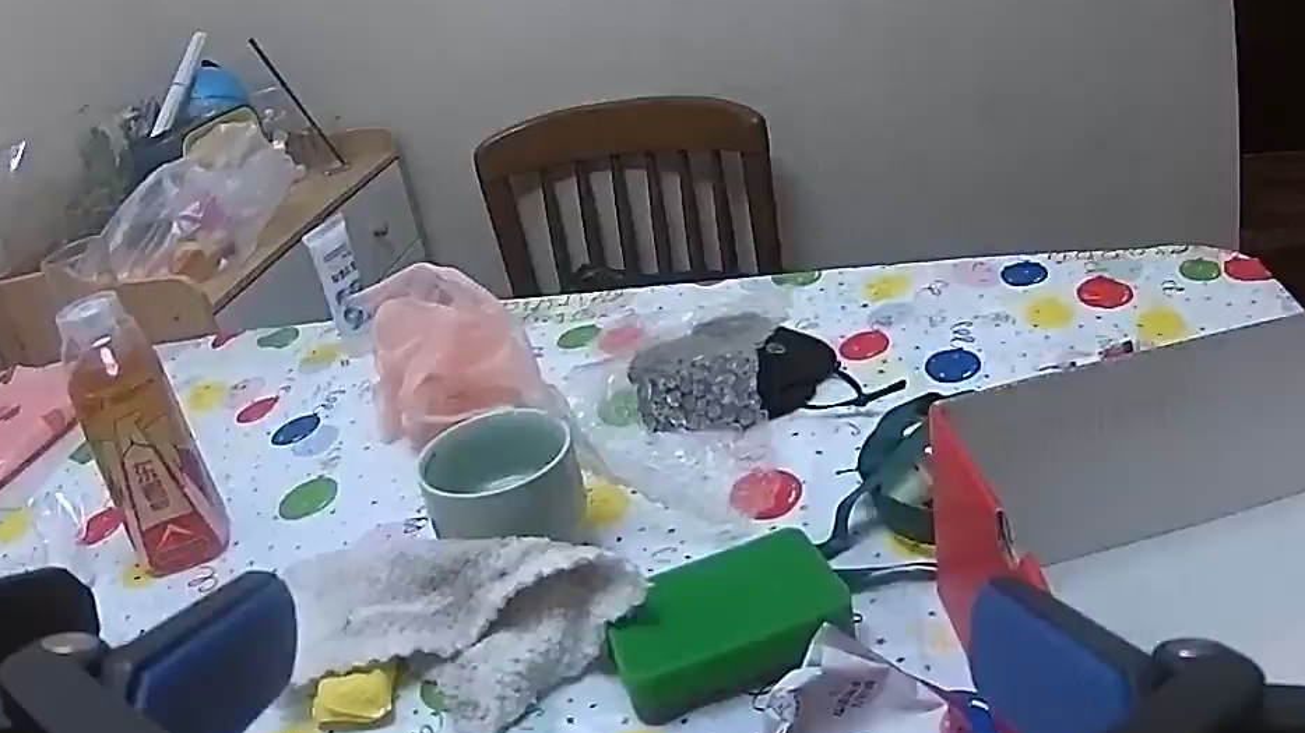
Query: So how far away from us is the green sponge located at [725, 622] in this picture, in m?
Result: Approximately 0.444 metres.
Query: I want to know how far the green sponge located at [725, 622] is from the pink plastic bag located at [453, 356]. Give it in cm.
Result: I'd say 30.6 centimetres.
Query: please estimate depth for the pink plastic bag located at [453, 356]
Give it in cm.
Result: Approximately 67.9 centimetres.
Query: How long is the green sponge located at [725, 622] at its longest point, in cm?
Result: Best guess, 10.7 centimetres.
